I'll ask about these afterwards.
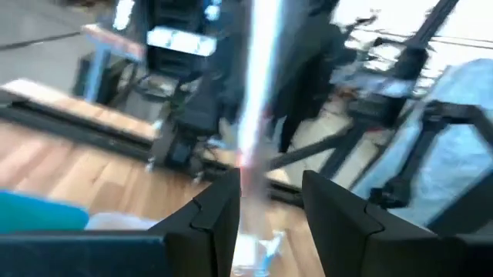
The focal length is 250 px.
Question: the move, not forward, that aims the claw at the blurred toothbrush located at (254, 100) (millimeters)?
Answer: left: 7 mm and up: 36 mm

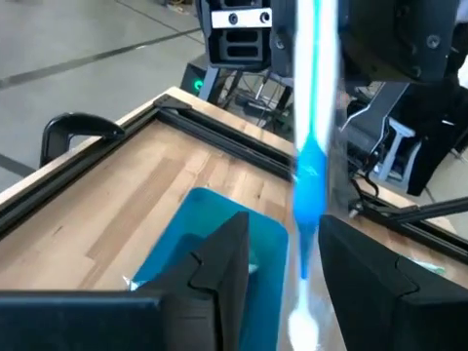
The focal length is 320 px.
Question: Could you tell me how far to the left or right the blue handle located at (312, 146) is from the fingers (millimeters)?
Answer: right: 9 mm

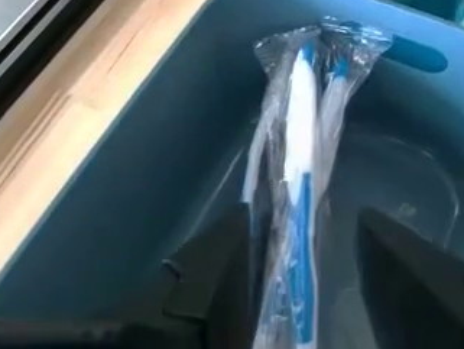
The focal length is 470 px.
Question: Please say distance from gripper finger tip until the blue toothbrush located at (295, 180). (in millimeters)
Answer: about 75 mm

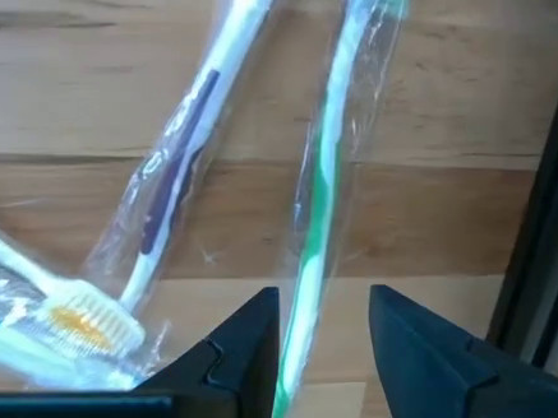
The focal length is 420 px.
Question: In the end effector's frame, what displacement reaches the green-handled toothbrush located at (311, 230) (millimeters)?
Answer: left: 4 mm, up: 4 mm and forward: 41 mm

